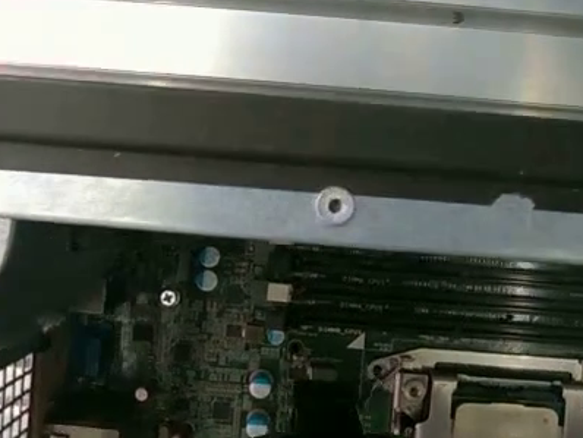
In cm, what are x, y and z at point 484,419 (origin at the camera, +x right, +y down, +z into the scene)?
(7.0, 7.3, 21.7)

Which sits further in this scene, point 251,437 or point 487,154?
point 251,437

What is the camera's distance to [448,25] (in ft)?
0.81

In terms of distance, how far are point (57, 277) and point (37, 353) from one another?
6.0 centimetres

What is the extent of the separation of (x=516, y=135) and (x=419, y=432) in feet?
0.57

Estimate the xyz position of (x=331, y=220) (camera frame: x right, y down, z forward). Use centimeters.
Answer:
(0.5, 0.0, 7.5)

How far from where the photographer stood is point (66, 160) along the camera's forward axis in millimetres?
74

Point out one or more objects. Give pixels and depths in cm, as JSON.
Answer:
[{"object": "cpu cover", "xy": [494, 374], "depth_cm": 22.3}]

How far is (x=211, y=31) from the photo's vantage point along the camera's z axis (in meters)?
0.24

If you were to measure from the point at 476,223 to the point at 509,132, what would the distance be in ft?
0.04

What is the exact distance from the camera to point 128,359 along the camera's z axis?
0.734 ft

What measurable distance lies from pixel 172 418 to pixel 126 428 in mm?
22

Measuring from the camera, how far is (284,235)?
0.247 feet

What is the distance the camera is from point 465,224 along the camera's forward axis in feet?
0.25

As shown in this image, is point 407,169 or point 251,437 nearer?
point 407,169

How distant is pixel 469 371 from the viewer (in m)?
0.22

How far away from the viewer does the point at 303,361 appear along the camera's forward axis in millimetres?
225

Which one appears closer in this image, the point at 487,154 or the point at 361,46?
the point at 487,154
